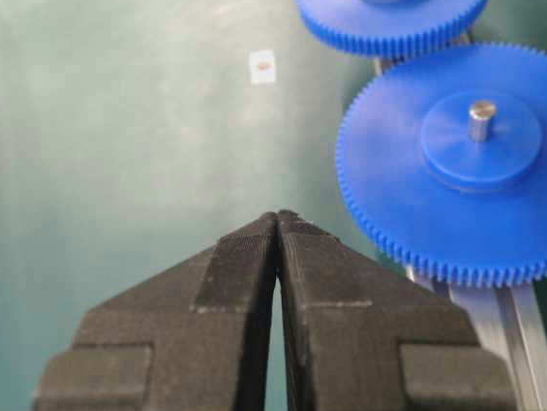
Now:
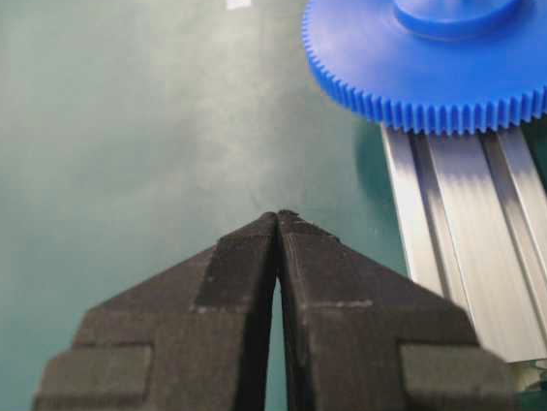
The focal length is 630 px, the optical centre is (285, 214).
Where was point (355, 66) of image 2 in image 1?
[386, 211]
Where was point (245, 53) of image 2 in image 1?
[270, 139]
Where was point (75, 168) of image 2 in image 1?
[112, 254]
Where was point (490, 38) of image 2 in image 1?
[508, 195]
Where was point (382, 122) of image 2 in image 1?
[408, 264]
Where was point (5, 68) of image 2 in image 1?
[33, 128]
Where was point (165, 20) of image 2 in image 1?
[190, 89]
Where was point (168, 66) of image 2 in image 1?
[196, 145]
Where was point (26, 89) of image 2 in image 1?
[57, 156]
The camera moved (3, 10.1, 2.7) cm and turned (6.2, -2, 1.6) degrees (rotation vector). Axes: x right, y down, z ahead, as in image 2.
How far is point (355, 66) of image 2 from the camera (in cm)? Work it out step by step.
In image 1: (386, 211)
Lens distortion: small
Without the rotation = (386, 211) rotated by (-6.2, 2, -1.6) degrees = (410, 276)
Shift in y = 276 - 66 = 210 px
Pixels from centre = 276 - 214 = 62 px
Depth = (focal length × move down - pixels from centre × move ahead) / shift = (630 × 10.1 - 62 × 2.7) / 210 = (6363 - 167.4) / 210 = 6195.6 / 210 = 29.5 cm
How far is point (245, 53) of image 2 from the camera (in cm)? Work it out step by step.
In image 1: (270, 139)
Lens distortion: small
Without the rotation = (270, 139) rotated by (-6.2, 2, -1.6) degrees = (291, 208)
Shift in y = 208 - 53 = 155 px
Pixels from centre = 208 - 214 = -6 px
Depth = (focal length × move down - pixels from centre × move ahead) / shift = (630 × 10.1 - (-6) × 2.7) / 155 = (6363 - (-16.2)) / 155 = 6379.2 / 155 = 41.2 cm
